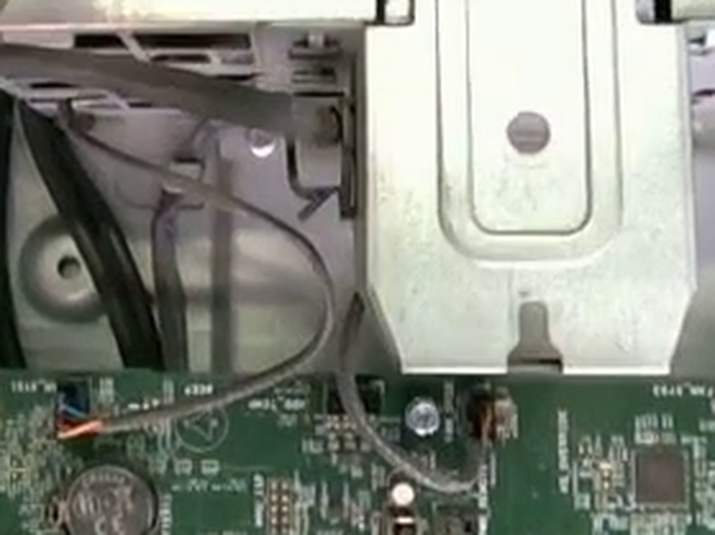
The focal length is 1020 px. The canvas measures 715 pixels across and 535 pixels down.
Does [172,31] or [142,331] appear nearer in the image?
[172,31]

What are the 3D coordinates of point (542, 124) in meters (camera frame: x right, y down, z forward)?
(0.027, -0.022, 0.154)

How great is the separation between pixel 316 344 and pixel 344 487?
33mm

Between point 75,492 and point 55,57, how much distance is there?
4.83 inches

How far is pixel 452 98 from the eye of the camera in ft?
0.50

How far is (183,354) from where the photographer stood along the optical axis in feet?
0.79

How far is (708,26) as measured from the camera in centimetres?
16.1

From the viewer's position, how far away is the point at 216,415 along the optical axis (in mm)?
233

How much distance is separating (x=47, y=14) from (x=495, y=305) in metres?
0.08

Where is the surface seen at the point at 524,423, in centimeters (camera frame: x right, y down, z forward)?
(3.7, 3.5, 23.9)

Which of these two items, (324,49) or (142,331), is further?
(142,331)

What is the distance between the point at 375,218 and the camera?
153mm

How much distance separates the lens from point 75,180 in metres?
0.24

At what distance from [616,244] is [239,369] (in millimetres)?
114

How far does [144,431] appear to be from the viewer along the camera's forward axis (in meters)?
0.23

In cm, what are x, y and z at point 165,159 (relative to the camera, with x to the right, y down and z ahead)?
(-4.7, -2.6, 24.3)

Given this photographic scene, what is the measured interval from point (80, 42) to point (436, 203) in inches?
2.46

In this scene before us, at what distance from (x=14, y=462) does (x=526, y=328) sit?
13.1 centimetres

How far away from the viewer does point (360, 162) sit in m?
0.16

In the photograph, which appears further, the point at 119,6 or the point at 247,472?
the point at 247,472

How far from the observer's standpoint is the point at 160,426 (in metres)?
0.23
